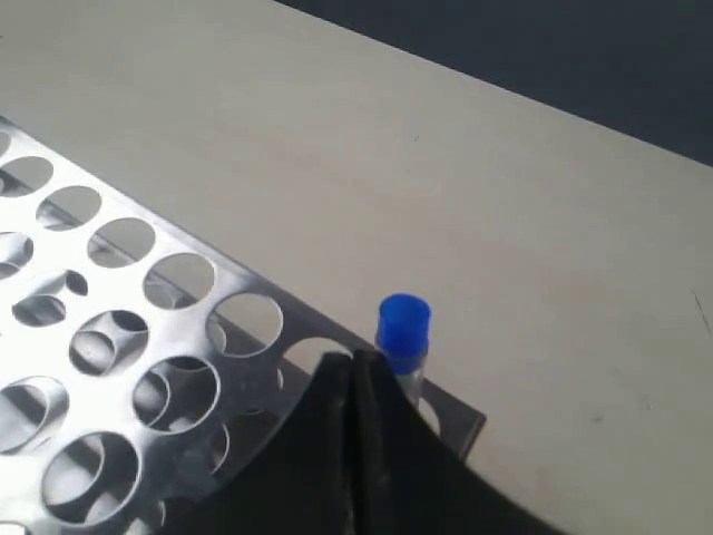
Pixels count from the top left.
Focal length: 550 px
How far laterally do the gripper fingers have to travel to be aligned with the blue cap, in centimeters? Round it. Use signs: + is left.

-1

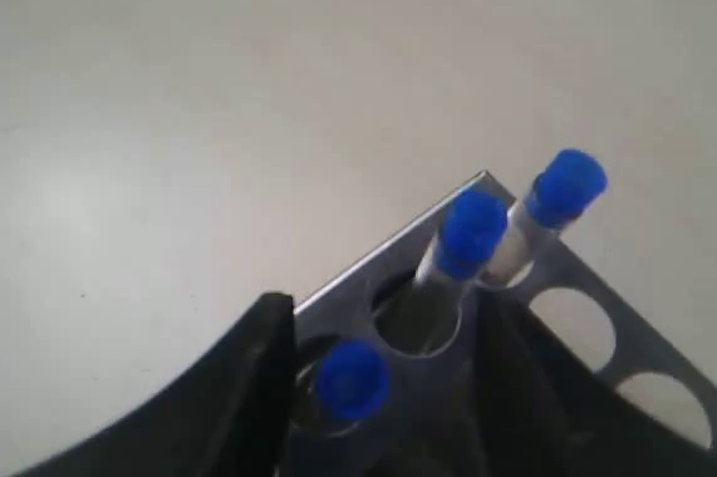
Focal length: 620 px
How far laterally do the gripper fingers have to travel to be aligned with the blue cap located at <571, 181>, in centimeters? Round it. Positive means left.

-4

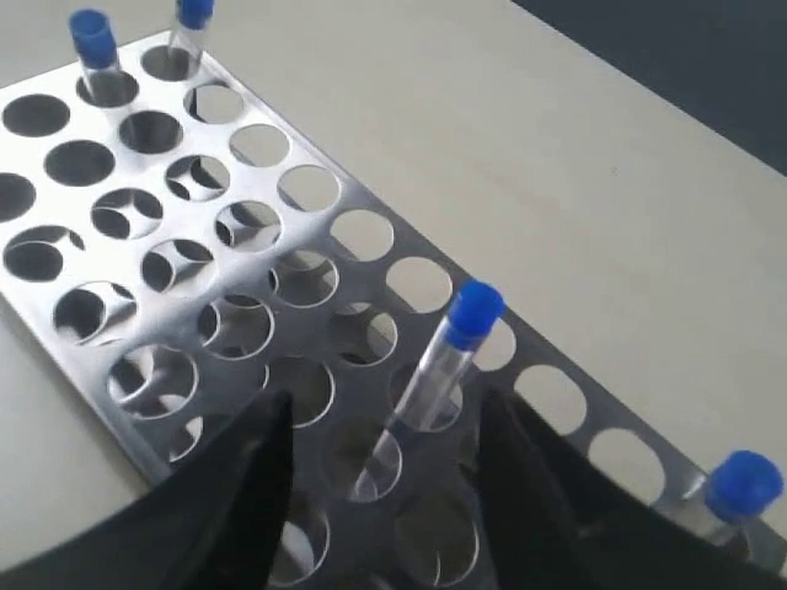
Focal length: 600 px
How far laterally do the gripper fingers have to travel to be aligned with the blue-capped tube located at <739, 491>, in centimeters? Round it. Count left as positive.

-8

